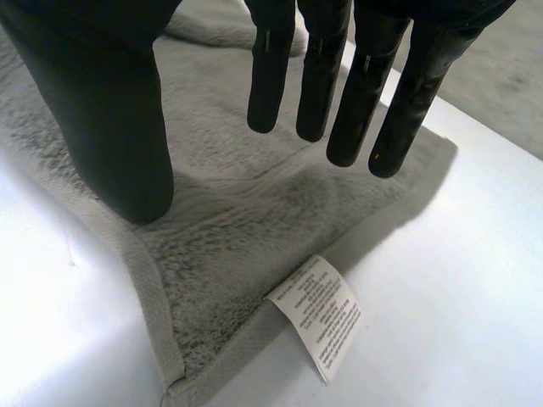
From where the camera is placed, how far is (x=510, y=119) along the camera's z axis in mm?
533

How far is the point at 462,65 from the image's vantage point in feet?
1.813

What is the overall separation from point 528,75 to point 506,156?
0.415ft

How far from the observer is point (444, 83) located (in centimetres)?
57.8

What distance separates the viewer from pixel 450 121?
1.718ft

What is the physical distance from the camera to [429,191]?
1.336 feet

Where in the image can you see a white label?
[318,315]

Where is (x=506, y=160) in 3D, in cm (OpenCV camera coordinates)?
(35.6, -6.0, 49.4)

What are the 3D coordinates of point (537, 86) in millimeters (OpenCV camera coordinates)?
(406, -172, 500)

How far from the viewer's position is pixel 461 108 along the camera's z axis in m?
0.571

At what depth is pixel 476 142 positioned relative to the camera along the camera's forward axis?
0.504 m

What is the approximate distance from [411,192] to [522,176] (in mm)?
215

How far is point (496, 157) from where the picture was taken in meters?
0.494
